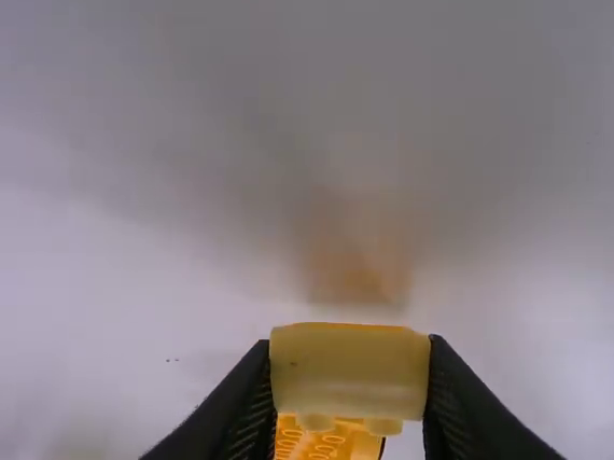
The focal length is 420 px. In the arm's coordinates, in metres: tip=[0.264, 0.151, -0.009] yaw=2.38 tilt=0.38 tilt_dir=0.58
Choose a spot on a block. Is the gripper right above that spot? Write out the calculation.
Block: pixel (350, 375)
Spot straight below the gripper: (349, 361)
Gap right in the picture ≈ 0.001 m
Gap up in the picture ≈ 0.012 m (as if seen from straight overhead; perspective puts the point's pixel below the landing spot)
Picture right, in the arm's axes = (cos(yaw), sin(yaw)) = (cos(2.38), sin(2.38)) = (-0.724, 0.690)
Picture up, in the arm's axes = (-sin(yaw), cos(yaw)) = (-0.690, -0.724)
Move = gap right × picture right + gap up × picture up = 0.001 × (-0.724, 0.690) + 0.012 × (-0.690, -0.724) = (-0.009, -0.008) m
Goal = tip + move = (0.264, 0.151) + (-0.009, -0.008) = (0.255, 0.143) m
Length of the move = √((-0.009)² + (-0.008)²) = 0.012 m
Lined up (within 0.02 m)? 0.012 < 0.02, so yes
